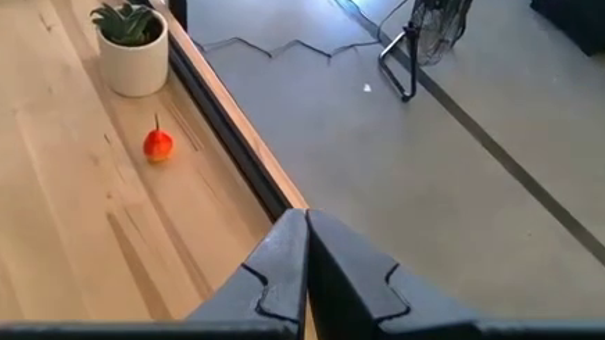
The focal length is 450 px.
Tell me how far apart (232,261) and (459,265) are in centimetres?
125.5

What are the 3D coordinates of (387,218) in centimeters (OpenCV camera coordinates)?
(28.5, 16.3, 155.8)

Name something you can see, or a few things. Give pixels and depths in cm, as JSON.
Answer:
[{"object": "white potted plant", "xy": [132, 50], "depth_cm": 45.0}, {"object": "small orange fruit", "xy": [160, 146], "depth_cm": 45.0}]

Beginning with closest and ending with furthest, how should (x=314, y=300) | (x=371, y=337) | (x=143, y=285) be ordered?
(x=371, y=337) → (x=314, y=300) → (x=143, y=285)

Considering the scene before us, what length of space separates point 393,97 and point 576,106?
36.00 inches

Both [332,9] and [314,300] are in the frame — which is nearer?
[314,300]

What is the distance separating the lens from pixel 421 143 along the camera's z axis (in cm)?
179.3

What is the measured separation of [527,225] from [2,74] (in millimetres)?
1685

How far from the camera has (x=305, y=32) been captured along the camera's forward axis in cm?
205.1

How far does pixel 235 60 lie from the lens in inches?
72.80

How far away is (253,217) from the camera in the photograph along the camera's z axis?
45.0 centimetres

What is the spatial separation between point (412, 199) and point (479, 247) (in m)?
0.266

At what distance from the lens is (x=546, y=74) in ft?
7.370

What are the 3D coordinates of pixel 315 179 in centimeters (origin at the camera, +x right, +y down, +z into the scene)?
(4.2, 3.2, 158.2)

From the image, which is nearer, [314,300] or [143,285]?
[314,300]

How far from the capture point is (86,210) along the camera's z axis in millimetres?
416

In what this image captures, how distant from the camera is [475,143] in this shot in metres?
1.859

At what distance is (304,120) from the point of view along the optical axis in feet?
5.682
